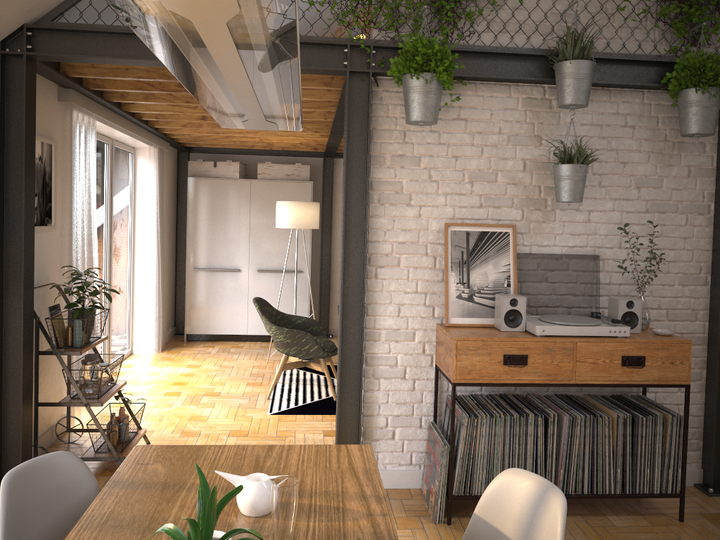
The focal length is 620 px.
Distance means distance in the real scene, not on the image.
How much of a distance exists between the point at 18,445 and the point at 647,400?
11.5 ft

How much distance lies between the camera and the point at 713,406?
12.0 feet

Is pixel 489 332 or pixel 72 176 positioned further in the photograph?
pixel 72 176

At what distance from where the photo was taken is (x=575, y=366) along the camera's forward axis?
319cm

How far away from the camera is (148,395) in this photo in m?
5.29

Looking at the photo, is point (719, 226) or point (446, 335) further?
point (719, 226)

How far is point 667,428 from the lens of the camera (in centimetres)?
328

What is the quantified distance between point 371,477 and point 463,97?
2.33m

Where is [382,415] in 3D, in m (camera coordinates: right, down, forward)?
(0.13, 0.99, 3.58)

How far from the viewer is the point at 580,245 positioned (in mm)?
3644

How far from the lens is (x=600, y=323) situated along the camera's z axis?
10.9ft

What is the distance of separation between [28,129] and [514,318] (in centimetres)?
278

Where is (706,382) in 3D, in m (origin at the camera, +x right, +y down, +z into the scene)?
(2.08, 0.83, 3.73)

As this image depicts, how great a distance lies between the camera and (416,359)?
3.59m

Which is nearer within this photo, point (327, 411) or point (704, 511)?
point (704, 511)

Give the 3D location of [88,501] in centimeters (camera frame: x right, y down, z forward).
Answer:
(-82, 78, 188)

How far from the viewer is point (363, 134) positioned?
347cm

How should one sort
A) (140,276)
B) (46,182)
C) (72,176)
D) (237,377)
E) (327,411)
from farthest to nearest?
(140,276) → (237,377) → (327,411) → (72,176) → (46,182)

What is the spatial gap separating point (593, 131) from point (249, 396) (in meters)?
3.48

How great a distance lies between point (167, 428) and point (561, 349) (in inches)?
112

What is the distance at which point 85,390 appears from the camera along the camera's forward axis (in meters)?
3.74

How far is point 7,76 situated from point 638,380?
3667 millimetres

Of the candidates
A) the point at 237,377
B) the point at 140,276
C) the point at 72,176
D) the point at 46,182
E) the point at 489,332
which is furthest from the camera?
the point at 140,276
